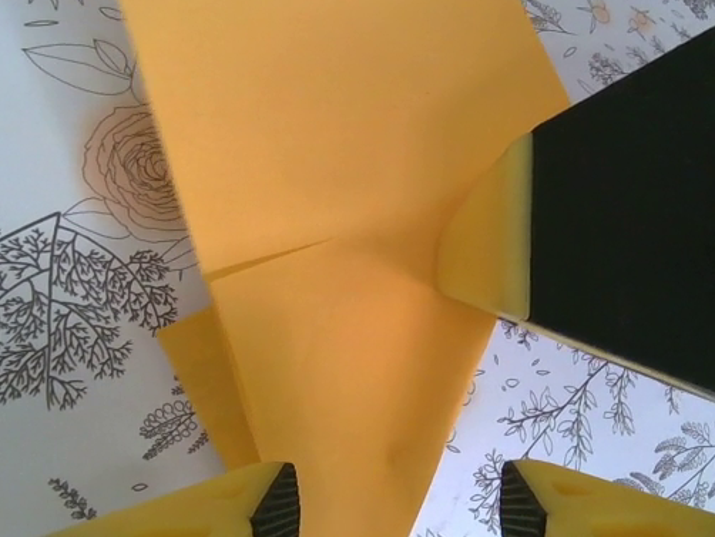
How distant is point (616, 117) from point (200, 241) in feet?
0.283

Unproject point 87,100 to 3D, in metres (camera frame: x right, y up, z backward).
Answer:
(-0.073, 0.045, -0.154)

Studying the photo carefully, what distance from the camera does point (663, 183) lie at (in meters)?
0.083

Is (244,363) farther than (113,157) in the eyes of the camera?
No

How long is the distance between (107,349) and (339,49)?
0.095 m

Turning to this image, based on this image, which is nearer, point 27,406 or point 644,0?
point 27,406

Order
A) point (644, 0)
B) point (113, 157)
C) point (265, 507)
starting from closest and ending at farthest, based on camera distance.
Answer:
1. point (265, 507)
2. point (113, 157)
3. point (644, 0)

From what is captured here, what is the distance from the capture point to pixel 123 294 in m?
0.144

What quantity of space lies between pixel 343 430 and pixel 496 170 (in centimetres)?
6.8

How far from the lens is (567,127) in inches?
3.77

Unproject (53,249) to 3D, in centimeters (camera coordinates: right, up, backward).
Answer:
(-7.5, 0.4, -14.1)

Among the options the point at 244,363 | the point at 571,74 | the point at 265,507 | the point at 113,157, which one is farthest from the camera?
the point at 571,74

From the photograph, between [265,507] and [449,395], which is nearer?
[265,507]

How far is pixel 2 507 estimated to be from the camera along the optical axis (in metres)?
0.123

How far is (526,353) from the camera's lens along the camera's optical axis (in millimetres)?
188

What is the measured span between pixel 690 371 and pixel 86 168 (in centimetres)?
14.5

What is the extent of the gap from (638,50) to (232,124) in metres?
0.225

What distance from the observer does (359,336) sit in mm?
131

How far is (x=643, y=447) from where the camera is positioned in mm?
198

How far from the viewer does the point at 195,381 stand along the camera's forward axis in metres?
0.144

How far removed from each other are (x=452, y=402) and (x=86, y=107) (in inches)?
4.87

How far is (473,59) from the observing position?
5.96 inches

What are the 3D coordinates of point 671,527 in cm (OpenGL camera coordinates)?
(3.8, -3.2, -6.4)
